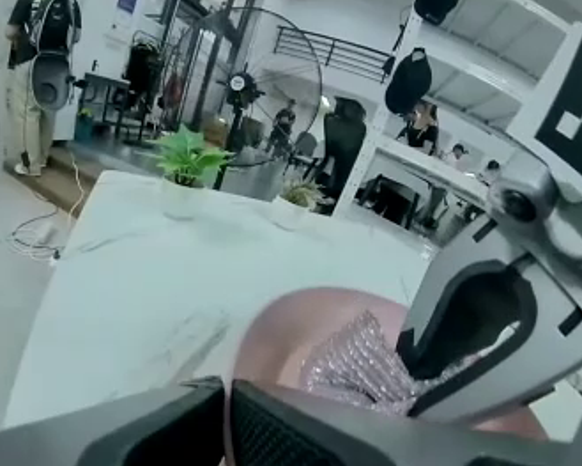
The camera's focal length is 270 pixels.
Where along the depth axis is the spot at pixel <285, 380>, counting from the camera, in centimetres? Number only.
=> 15
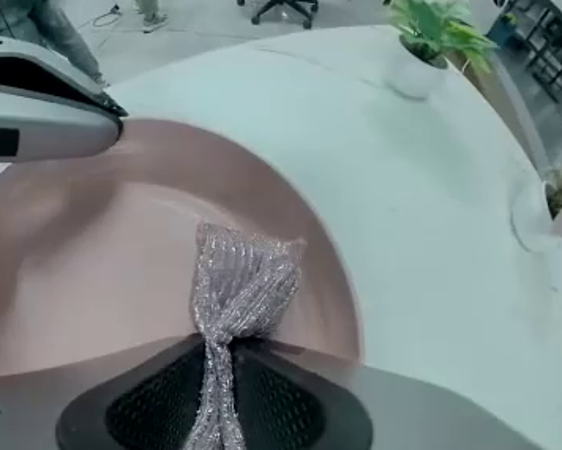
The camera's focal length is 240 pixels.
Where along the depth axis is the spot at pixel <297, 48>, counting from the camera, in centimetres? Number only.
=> 22
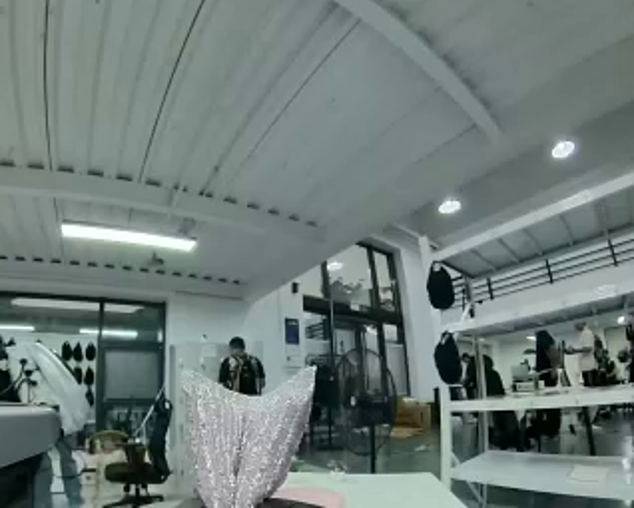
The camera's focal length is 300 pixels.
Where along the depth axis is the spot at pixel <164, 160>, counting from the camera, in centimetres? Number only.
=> 217
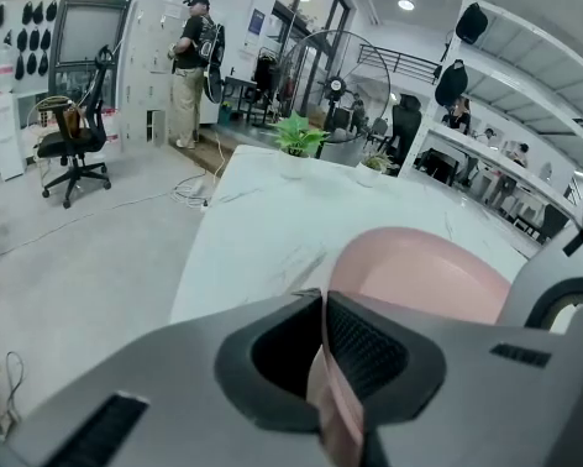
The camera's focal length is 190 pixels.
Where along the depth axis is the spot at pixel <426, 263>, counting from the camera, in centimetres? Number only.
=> 18
